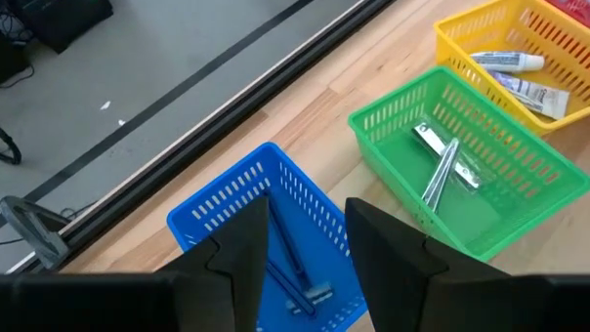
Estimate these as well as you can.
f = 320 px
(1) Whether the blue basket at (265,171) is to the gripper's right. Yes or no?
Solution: no
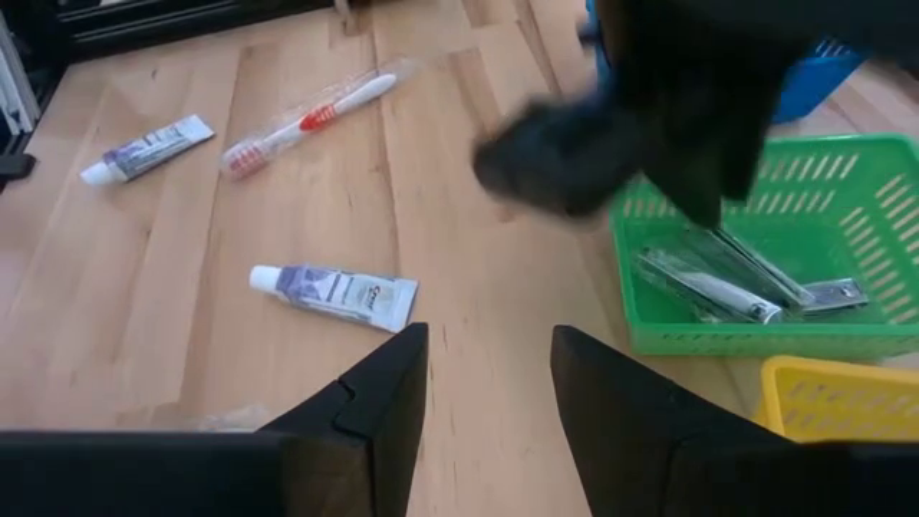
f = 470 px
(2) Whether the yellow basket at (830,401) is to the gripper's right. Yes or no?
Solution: yes
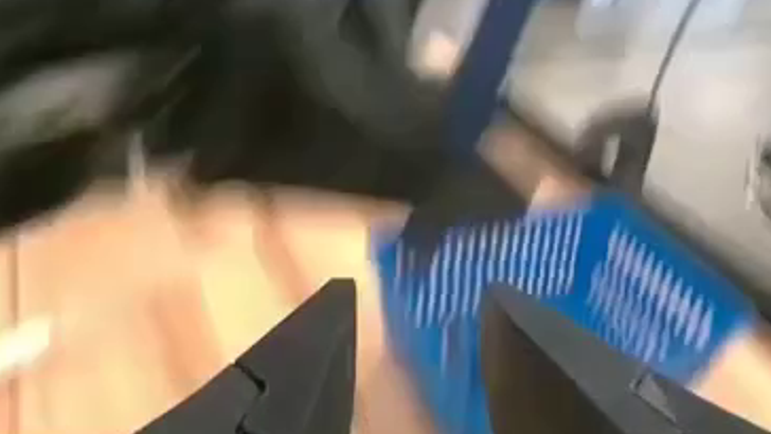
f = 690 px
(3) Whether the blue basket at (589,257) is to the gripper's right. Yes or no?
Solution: yes
